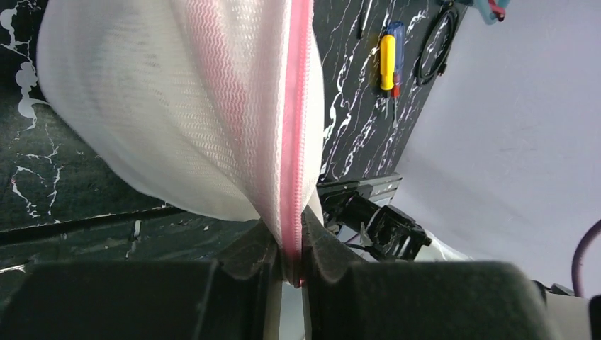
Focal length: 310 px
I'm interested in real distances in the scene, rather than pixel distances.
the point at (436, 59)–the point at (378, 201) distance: 334 mm
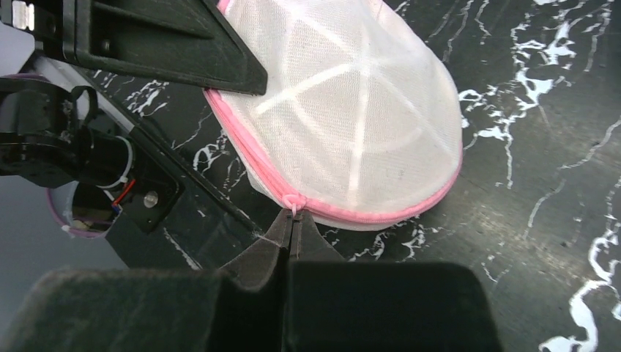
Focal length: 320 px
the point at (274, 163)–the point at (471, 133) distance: 192 mm
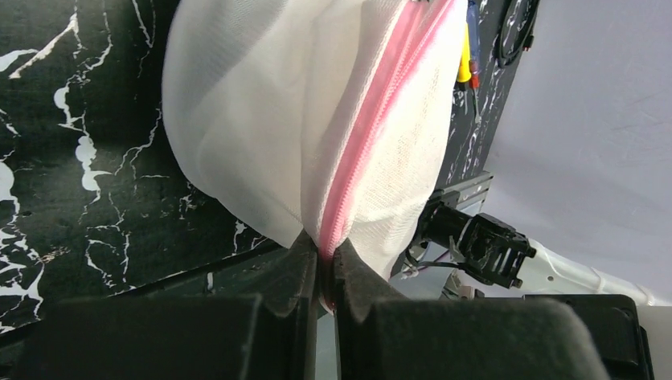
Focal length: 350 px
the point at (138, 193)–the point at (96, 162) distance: 28 mm
